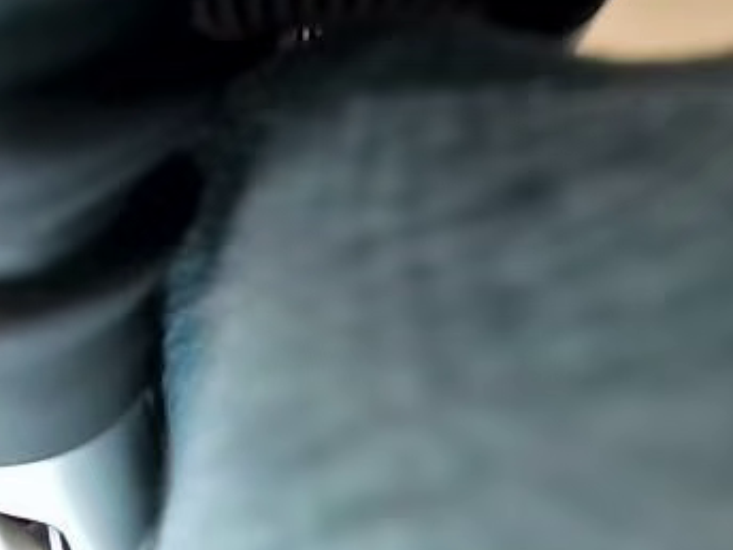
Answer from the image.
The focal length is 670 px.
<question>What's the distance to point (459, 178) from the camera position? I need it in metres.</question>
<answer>0.065 m</answer>
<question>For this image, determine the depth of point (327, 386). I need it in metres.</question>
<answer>0.061 m</answer>
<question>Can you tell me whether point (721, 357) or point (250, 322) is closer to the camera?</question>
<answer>point (721, 357)</answer>
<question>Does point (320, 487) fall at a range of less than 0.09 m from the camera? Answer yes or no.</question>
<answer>yes</answer>
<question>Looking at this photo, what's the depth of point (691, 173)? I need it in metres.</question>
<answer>0.056 m</answer>
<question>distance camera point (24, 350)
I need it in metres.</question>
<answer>0.061 m</answer>
